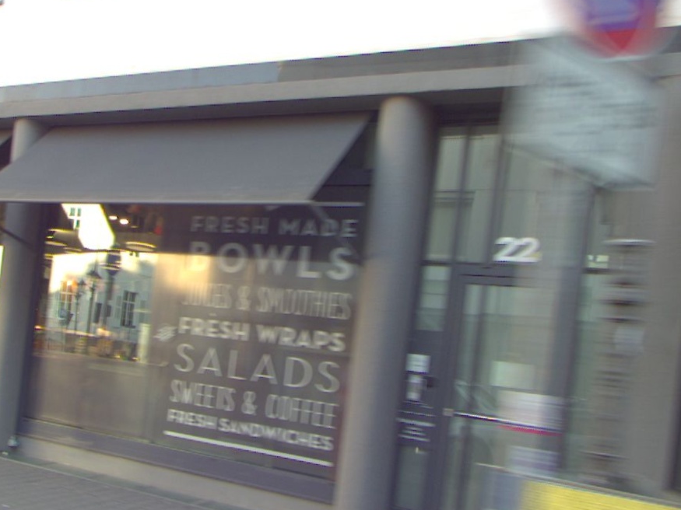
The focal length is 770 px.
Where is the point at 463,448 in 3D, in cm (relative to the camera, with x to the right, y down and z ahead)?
(108, 167, 708)

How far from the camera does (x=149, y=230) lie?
31.9 ft

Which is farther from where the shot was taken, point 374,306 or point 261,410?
point 261,410

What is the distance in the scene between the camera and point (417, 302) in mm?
7368

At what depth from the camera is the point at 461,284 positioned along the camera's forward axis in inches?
288

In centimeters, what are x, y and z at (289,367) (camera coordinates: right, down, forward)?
(-49, 105, 755)

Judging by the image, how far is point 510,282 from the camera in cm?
719

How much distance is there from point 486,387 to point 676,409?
60.1 inches

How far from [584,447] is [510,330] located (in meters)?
1.12

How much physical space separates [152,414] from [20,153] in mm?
3409

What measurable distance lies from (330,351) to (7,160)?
5250mm

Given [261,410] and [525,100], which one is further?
[261,410]

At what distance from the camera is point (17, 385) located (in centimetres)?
850

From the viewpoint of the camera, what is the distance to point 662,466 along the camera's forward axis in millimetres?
5920

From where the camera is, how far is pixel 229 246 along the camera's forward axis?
7981 millimetres

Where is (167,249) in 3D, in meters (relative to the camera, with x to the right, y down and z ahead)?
(-1.86, -0.08, 8.23)

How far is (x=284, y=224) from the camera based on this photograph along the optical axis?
783cm

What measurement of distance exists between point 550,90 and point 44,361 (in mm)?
8073

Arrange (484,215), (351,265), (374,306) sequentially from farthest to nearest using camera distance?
(484,215), (351,265), (374,306)

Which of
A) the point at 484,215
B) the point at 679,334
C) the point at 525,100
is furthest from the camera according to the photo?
the point at 484,215

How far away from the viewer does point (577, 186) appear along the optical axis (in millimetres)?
1732

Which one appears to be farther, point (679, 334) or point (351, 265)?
point (351, 265)

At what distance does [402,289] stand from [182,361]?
249 centimetres
